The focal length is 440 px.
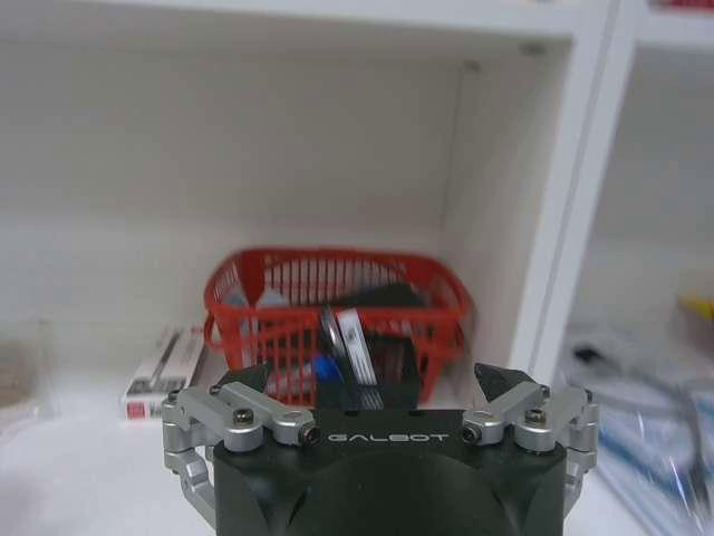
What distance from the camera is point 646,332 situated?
60.1 centimetres

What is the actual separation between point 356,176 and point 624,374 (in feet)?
1.180

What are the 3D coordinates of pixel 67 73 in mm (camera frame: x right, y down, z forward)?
(-305, -212, 466)

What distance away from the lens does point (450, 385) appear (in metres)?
0.480

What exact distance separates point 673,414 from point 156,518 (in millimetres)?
435

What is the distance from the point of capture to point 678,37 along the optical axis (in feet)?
0.850

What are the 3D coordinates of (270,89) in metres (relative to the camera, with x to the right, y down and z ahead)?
(-0.089, -0.200, 0.483)

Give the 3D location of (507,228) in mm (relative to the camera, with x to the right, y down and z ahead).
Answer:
(126, -34, 353)

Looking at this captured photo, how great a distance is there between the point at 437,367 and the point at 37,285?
19.84 inches

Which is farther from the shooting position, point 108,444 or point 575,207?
point 108,444

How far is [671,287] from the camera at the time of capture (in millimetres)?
592

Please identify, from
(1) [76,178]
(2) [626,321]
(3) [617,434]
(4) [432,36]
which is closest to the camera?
(4) [432,36]

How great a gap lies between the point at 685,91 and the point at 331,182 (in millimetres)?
424

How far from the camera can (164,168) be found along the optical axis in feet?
1.666

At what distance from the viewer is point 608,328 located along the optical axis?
59.0 cm

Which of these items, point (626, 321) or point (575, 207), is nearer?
point (575, 207)

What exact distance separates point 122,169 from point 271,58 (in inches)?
8.48

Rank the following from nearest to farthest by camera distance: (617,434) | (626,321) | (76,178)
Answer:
(617,434), (76,178), (626,321)

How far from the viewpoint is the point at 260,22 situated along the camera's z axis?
268 millimetres

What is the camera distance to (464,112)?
1.532ft

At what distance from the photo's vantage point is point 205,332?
1.352ft

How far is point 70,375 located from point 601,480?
520 millimetres
